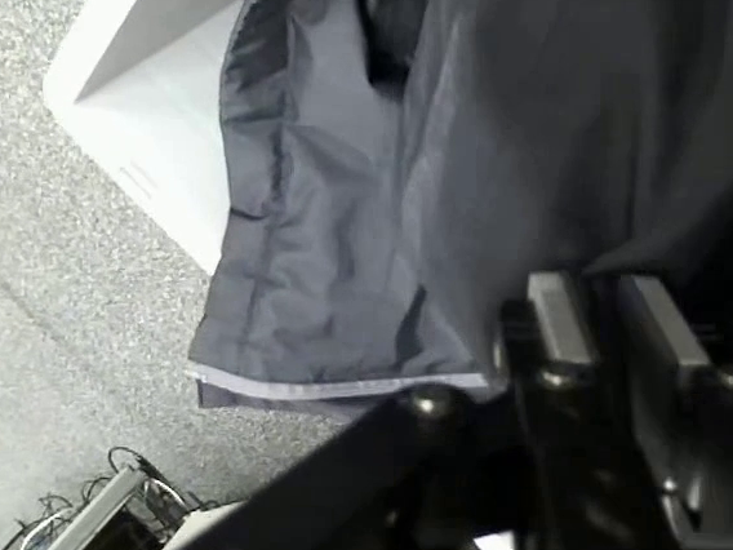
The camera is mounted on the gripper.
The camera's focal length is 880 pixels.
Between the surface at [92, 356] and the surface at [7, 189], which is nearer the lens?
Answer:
surface at [7, 189]
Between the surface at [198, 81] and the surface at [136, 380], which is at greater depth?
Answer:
surface at [136, 380]
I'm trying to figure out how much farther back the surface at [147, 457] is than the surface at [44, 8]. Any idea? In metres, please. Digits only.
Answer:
1.11
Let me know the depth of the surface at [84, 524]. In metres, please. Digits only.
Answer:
2.72
